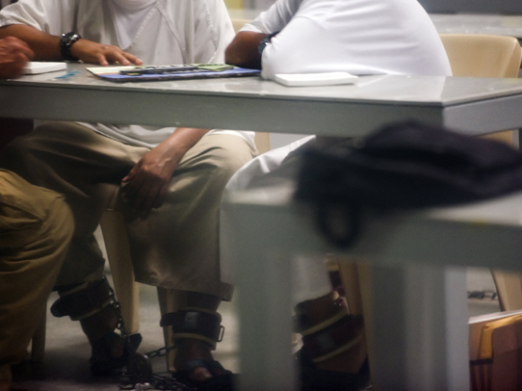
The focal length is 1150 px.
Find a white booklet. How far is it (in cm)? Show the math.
Position in the image: (316, 79)
Opposite edges: (274, 79), (357, 77)
Apparent span = √((357 - 274)² + (79 - 77)²) = 83 px
Real span ≈ 17.5 cm
Depth = focal length × real span / apparent span = 1150 × 17.5 / 83 = 242.5 cm
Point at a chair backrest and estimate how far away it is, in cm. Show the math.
Position in the image: (482, 55)
Opposite edges: (445, 49), (521, 60)
Apparent span = √((521 - 445)² + (60 - 49)²) = 77 px
Real span ≈ 20.0 cm
Depth = focal length × real span / apparent span = 1150 × 20.0 / 77 = 298.7 cm
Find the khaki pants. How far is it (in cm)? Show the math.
Position in the image: (151, 237)
Opposite edges: (7, 148), (217, 237)
Apparent span = √((217 - 7)² + (237 - 148)²) = 228 px
Real span ≈ 57.5 cm
Depth = focal length × real span / apparent span = 1150 × 57.5 / 228 = 290.0 cm
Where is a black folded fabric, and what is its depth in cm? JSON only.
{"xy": [410, 173], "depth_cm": 164.4}
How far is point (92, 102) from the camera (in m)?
2.509
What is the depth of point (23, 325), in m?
2.684
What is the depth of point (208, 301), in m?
2.787
